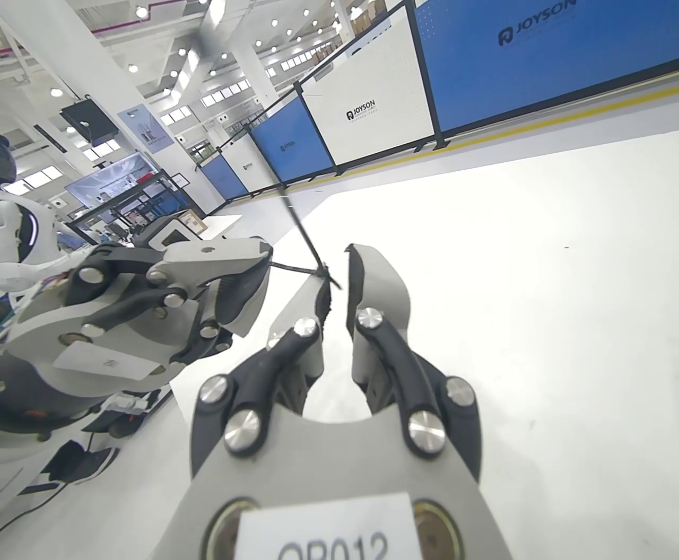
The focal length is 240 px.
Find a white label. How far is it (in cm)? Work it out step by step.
Position in the image: (375, 527)
Edges: (238, 526), (415, 526)
Size in the image = 415 - 238 = 177 px
Actual size ~ 3.3 cm
Depth = focal length * actual size / size in the image = 240 * 3.3 / 177 = 4.5 cm
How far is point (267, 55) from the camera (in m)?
4.61
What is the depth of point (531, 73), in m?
1.62
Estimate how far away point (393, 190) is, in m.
0.53
